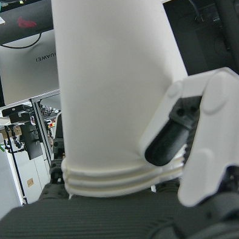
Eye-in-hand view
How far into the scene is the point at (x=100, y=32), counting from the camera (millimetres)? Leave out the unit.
140

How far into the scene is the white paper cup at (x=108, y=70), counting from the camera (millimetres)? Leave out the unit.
137

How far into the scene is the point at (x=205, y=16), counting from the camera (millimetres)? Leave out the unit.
698

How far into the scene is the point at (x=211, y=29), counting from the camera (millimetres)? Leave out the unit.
694

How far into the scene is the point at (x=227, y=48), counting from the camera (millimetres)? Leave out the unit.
674

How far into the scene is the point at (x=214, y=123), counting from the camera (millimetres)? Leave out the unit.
87

